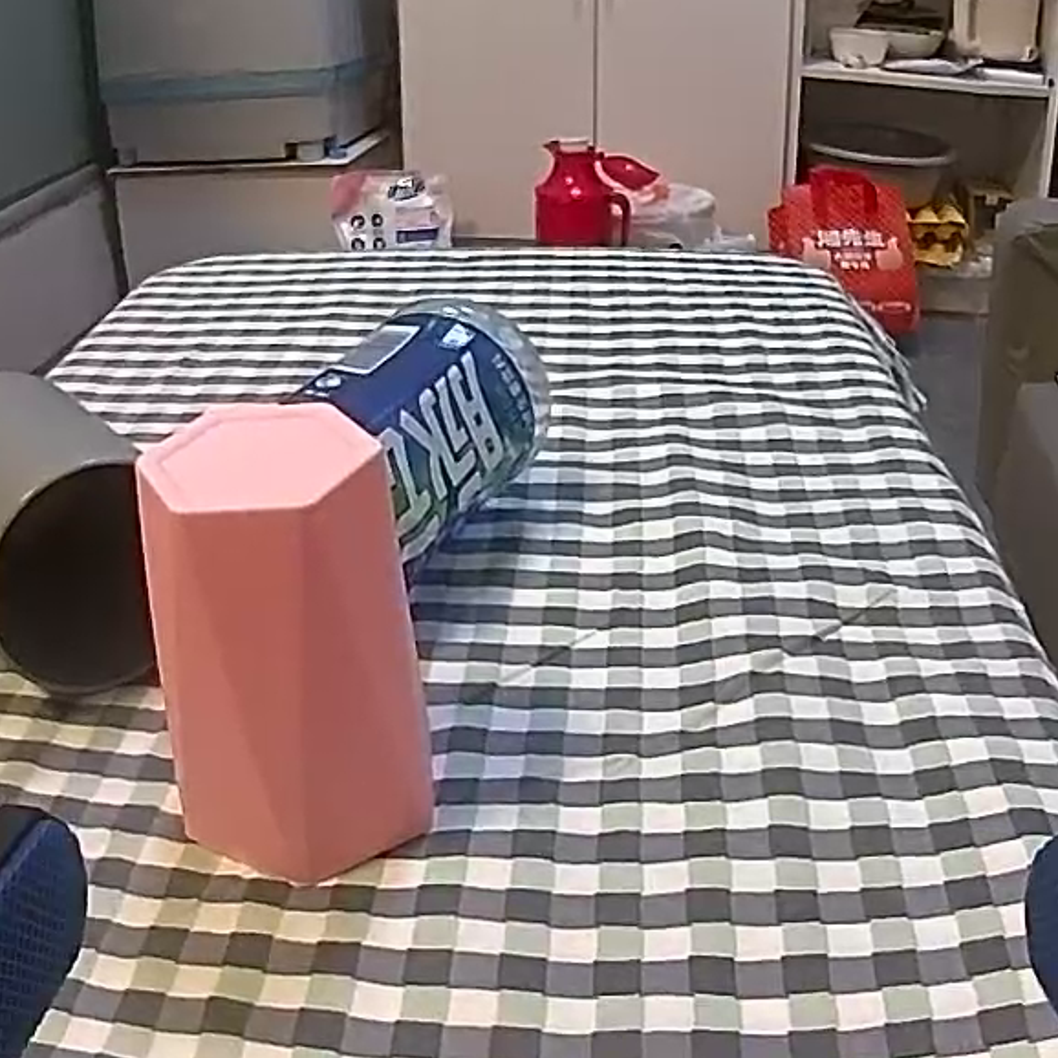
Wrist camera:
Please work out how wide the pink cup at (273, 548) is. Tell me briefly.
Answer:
Somewhere near 55 mm.
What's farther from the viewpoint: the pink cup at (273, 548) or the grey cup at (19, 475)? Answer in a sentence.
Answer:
The grey cup is further.
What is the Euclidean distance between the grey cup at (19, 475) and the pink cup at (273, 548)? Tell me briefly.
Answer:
About 112 mm.
